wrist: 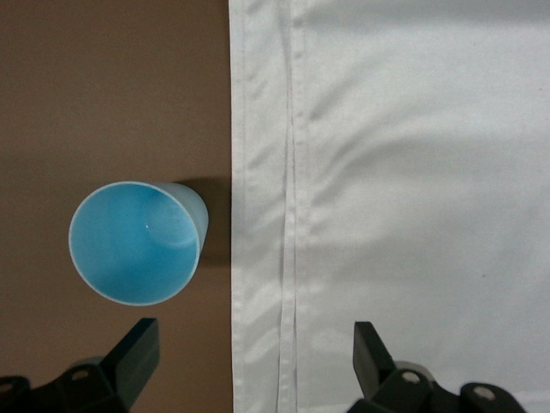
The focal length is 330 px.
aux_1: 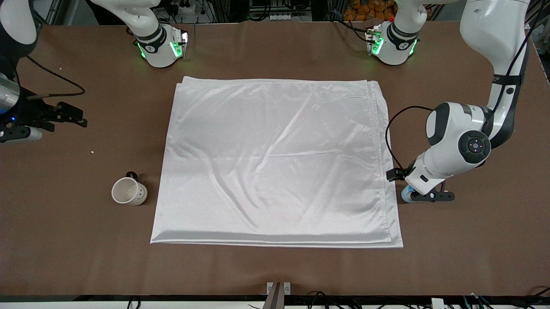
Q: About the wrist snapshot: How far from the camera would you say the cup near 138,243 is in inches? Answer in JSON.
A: {"value_in": 10.3}
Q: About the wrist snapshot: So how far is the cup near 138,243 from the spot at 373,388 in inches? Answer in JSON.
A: {"value_in": 8.2}
